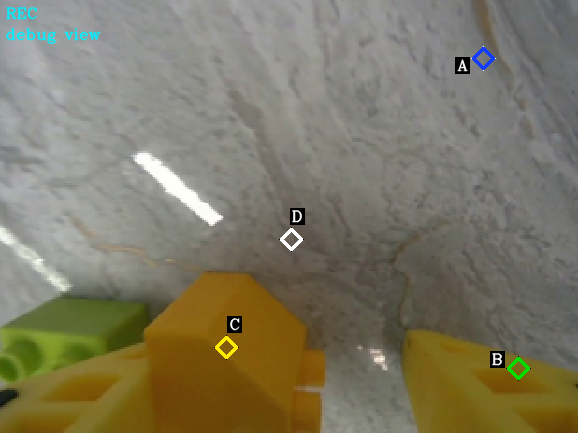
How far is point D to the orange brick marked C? 3.3 cm.
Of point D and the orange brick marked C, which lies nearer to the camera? The orange brick marked C.
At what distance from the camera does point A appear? 7.7 cm.
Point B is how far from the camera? 6.9 cm.
